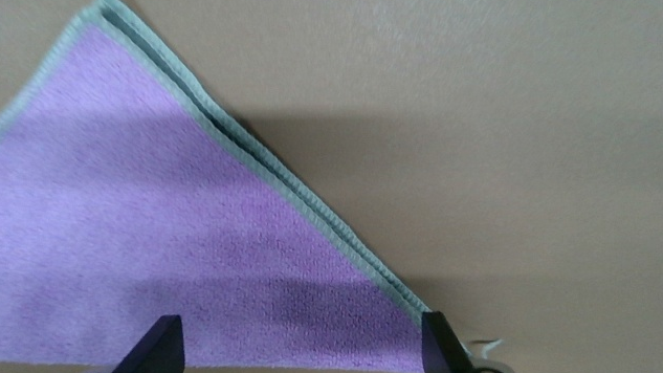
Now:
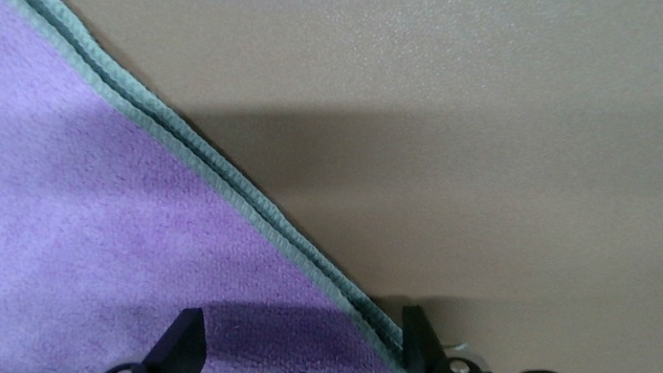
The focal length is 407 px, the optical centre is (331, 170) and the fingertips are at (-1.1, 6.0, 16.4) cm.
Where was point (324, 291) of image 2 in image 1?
[363, 272]
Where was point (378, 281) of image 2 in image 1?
[406, 263]
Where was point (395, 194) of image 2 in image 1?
[413, 186]
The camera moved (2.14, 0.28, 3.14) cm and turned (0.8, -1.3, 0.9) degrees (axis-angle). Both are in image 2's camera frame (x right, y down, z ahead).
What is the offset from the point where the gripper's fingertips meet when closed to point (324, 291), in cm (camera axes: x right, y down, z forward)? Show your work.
In image 1: (363, 272)
Lens distortion: small
Corrected for the turn = (363, 272) rotated by (-0.8, 1.3, -0.9) degrees = (374, 278)
Shift in x = 374 − 324 = 50 px
Pixels from centre = 374 − 331 = 43 px
Depth = (focal length × move right − pixels from centre × move ahead) ÷ shift = (407 × 2.14 − 43 × 3.14) ÷ 50 = (870.98 − 135.02) ÷ 50 = 735.96 ÷ 50 = 14.7 cm
Right of the camera = (x − centre x) × depth ÷ focal length = (324 − 331) × 14.7 ÷ 407 = -0.3 cm
Down from the camera = (y − centre y) × depth ÷ focal length = (291 − 170) × 14.7 ÷ 407 = 4.4 cm
From the fingertips = (right, down, depth) − fingertips = (-0.3, 4.4, 14.7) − (-1.1, 6.0, 16.4) = (0.8, -1.6, -1.7) cm
Is that point where the fingertips would close? maybe
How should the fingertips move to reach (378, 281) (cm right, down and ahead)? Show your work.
In image 1: (406, 263)
Lens distortion: small
Corrected for the turn = (406, 263) rotated by (-0.8, 1.3, -0.9) degrees = (417, 268)
Shift in x = 417 − 378 = 39 px
Pixels from centre = 417 − 331 = 86 px
Depth = (focal length × move right − pixels from centre × move ahead) ÷ shift = (407 × 2.14 − 86 × 3.14) ÷ 39 = (870.98 − 270.04) ÷ 39 = 600.94 ÷ 39 = 15.4 cm
Right of the camera = (x − centre x) × depth ÷ focal length = (378 − 331) × 15.4 ÷ 407 = 1.8 cm
Down from the camera = (y − centre y) × depth ÷ focal length = (281 − 170) × 15.4 ÷ 407 = 4.2 cm
From the fingertips = (right, down, depth) − fingertips = (1.8, 4.2, 15.4) − (-1.1, 6.0, 16.4) = (2.9, -1.8, -1.0) cm
Is that point where the fingertips would close? no
